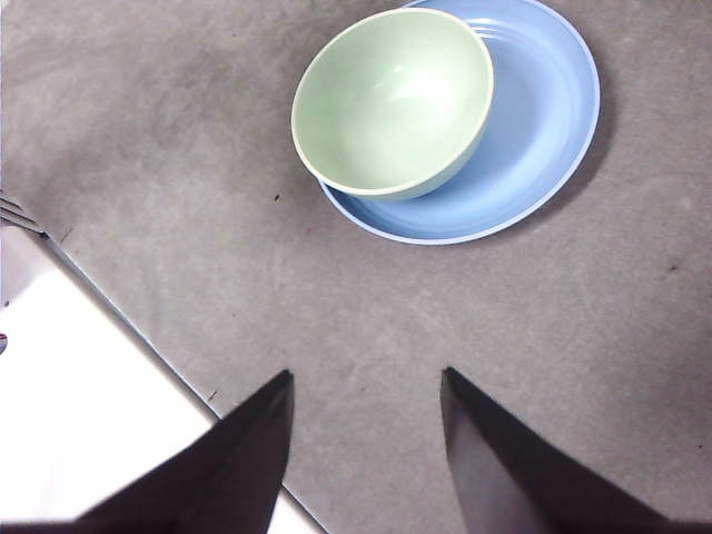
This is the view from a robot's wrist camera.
If the gripper stays perfectly still, does the blue plate at (545, 106) have to move to the right to line up with it?
1) Yes
2) No
-> 2
To end up at the green bowl at (392, 105), should the blue plate at (545, 106) be nudged left or right?
1) left
2) right
-> 1
down or up in the image to keep the gripper away from the blue plate at (545, 106)?
1) up
2) down
-> 2
